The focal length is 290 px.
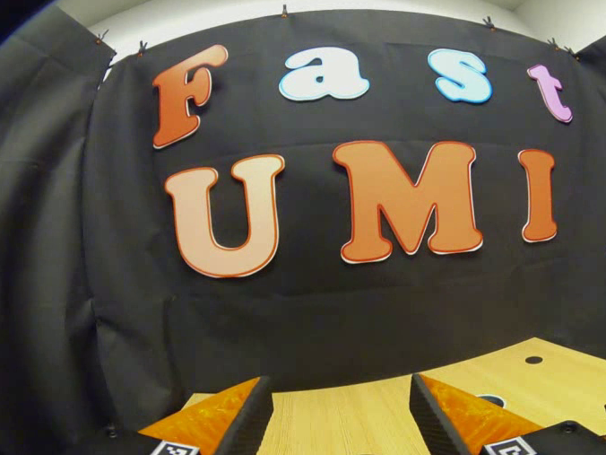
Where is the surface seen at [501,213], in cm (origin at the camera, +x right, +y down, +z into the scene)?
(64.9, -7.1, 78.4)

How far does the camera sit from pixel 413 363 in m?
0.804

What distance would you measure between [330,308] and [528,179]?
0.866 meters

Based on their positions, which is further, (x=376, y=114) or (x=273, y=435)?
(x=376, y=114)

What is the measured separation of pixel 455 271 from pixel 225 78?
1.042 meters

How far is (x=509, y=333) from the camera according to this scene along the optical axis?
2.599 feet

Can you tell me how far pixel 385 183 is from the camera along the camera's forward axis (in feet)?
2.569

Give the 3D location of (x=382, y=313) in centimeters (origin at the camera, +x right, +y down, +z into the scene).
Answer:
(23.6, 29.3, 80.2)

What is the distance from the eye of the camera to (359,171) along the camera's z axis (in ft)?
2.577

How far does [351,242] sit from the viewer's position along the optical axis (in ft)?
2.573

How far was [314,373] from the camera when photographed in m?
0.813

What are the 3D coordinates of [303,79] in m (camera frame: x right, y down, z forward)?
(-0.014, -0.548, 0.822)

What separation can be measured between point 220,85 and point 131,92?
1.379 ft

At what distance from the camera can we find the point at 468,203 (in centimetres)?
78.1

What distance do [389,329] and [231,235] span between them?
578 millimetres

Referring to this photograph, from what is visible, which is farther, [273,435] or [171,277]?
[171,277]

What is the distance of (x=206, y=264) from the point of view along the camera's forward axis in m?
0.816

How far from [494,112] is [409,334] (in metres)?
0.940

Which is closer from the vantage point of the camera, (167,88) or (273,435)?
(273,435)

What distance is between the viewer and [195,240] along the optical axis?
81.7 cm

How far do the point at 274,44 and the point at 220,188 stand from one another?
62.2cm
